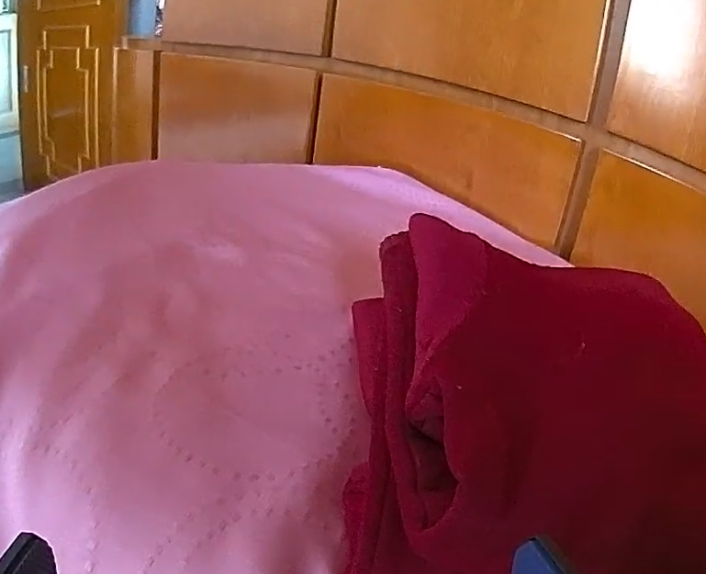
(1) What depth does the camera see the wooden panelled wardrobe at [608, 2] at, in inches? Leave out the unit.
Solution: 20.6
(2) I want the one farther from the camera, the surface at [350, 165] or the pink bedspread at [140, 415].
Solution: surface at [350, 165]
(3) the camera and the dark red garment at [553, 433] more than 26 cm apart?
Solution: no
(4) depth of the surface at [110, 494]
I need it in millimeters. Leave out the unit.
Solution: 200
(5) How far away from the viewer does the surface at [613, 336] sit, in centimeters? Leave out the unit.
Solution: 25.0
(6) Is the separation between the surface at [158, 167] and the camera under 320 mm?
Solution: no
